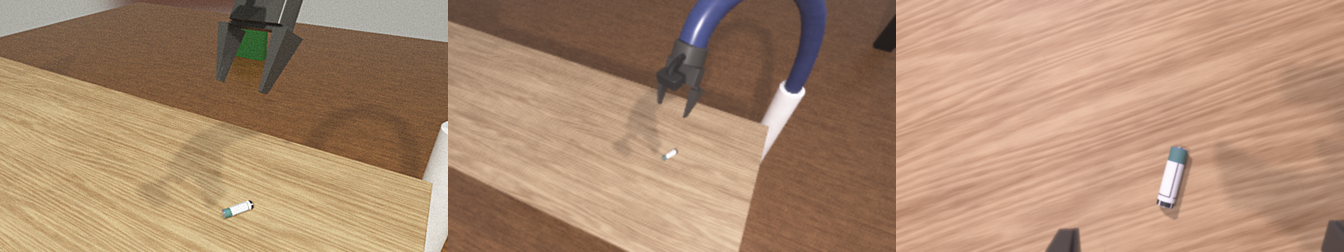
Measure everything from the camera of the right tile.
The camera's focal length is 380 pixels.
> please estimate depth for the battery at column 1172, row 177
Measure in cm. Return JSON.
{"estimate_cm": 31.0}
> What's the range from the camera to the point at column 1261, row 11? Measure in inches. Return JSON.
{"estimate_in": 12.8}
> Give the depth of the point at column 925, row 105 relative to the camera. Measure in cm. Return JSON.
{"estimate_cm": 34.8}
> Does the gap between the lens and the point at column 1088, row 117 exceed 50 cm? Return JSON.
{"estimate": false}
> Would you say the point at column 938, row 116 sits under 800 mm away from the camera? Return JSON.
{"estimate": true}
